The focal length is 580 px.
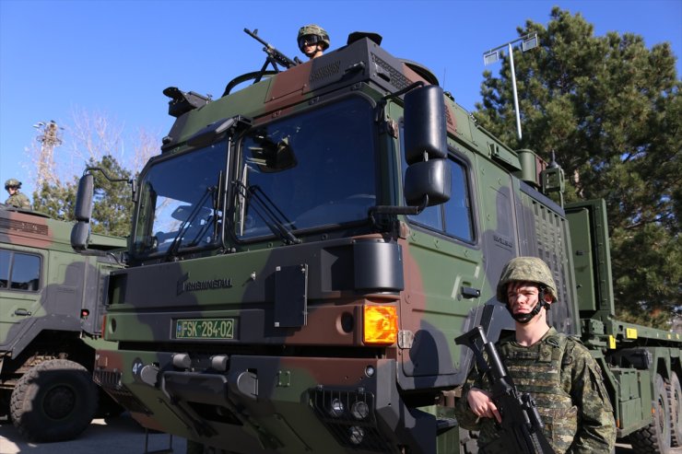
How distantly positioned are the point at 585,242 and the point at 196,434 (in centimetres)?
452

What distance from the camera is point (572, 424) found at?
2.31m

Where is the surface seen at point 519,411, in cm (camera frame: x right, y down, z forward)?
(68, 70, 221)

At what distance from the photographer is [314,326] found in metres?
2.99

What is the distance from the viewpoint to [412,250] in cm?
306

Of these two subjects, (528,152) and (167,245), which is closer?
(167,245)

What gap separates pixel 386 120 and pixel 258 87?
4.02 feet

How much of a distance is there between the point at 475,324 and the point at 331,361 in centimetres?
112

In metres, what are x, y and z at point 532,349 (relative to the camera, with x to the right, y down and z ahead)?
(0.80, 0.51, 2.43)

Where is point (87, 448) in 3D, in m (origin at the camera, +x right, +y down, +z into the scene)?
(-3.03, 2.64, 6.91)

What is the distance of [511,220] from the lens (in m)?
4.49

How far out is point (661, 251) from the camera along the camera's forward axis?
10.8 meters

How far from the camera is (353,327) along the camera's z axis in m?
2.84

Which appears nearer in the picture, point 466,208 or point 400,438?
point 400,438

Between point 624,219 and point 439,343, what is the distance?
1027 cm

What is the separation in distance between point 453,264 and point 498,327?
596 millimetres

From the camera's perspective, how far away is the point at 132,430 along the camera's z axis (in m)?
8.31

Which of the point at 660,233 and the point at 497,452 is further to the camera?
the point at 660,233

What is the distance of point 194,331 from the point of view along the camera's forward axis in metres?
3.56

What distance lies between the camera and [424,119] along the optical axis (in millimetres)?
2869

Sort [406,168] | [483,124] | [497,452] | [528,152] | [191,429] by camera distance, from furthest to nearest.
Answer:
[483,124], [528,152], [191,429], [406,168], [497,452]

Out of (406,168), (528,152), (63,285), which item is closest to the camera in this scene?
(406,168)

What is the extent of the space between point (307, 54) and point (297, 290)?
2.44 meters
